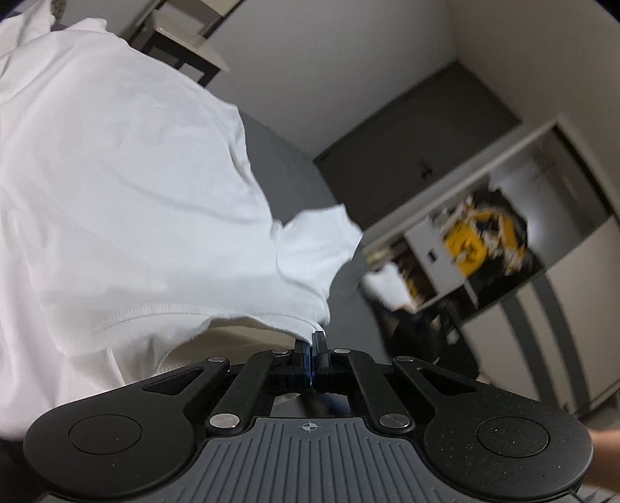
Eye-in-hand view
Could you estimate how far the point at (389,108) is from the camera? Approximately 2.46 m.
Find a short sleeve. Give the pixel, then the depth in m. (314,248), 0.47 m
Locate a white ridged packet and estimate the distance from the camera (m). There isn't a white ridged packet in this view.
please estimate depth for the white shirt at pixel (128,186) 0.21 m.
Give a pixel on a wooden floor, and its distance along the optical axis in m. I can't tell, because I don't see any wooden floor.
